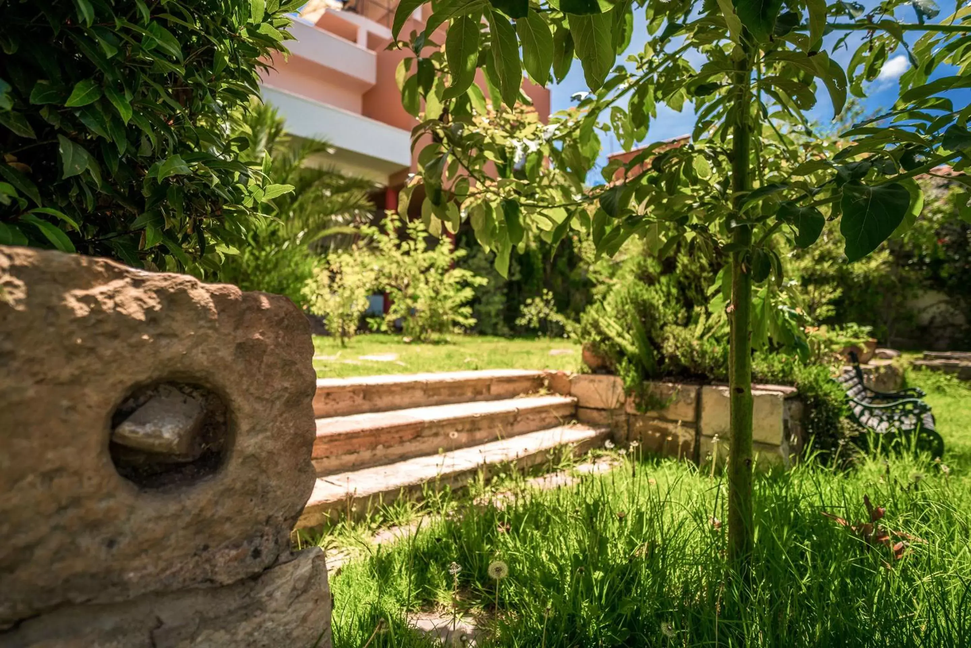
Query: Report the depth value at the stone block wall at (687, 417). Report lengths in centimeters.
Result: Close to 351.3 centimeters.
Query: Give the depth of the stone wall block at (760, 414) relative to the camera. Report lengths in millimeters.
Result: Somewhere near 3207 millimeters.
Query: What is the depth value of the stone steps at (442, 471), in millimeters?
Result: Close to 2861 millimeters.
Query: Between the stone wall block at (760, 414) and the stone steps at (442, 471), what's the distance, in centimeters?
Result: approx 169.0 centimeters
